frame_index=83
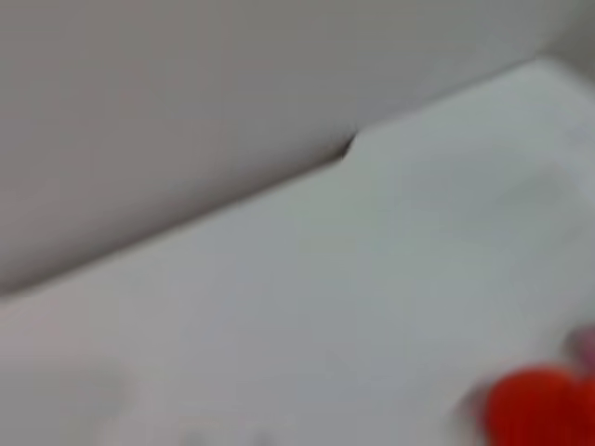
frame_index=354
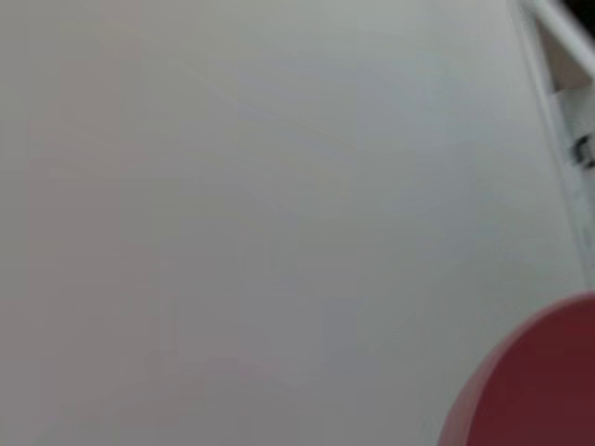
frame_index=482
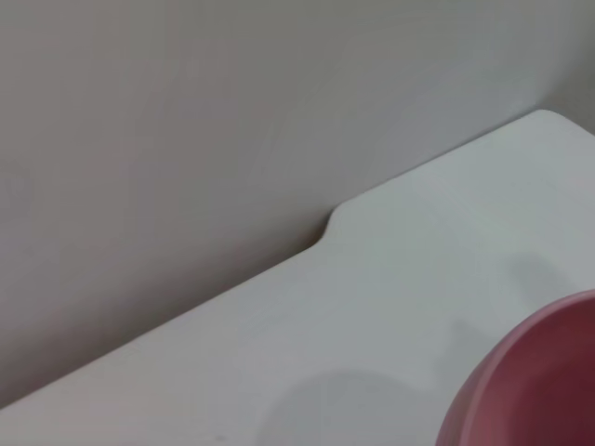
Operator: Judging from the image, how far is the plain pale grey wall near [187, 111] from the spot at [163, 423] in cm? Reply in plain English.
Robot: Roughly 16.3 cm.
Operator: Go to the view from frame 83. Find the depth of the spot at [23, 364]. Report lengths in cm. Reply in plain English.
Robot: Maybe 34.2 cm.
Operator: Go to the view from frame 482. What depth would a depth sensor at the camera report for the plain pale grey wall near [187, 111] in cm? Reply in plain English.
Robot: I'd say 28.1 cm.
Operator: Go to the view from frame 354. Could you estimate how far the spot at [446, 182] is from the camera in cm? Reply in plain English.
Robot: Approximately 87.2 cm.
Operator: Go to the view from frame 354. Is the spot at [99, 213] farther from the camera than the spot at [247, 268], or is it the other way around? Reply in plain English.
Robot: The spot at [247, 268], it's more distant.
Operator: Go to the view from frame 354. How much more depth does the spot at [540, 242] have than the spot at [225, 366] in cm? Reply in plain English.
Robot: 64.5 cm, approximately.
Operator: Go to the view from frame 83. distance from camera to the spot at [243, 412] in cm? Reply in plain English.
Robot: 35.5 cm or so.
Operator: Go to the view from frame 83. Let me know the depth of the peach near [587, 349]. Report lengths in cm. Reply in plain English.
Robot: Somewhere near 46.1 cm.
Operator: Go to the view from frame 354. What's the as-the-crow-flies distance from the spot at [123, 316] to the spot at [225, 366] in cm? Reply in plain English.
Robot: About 9.6 cm, straight-line.
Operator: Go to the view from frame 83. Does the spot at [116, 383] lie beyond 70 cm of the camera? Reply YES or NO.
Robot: NO.
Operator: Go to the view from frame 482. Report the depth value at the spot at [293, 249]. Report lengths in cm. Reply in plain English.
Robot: 45.4 cm, roughly.
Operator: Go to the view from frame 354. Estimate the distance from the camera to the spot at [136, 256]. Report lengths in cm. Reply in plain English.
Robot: I'd say 42.6 cm.
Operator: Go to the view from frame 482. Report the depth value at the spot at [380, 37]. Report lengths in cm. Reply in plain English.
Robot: I'd say 35.3 cm.
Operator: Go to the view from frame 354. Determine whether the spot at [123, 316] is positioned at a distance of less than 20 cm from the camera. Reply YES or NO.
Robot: NO.
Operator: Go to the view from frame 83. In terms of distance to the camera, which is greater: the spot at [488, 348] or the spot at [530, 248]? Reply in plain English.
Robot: Probably the spot at [530, 248].
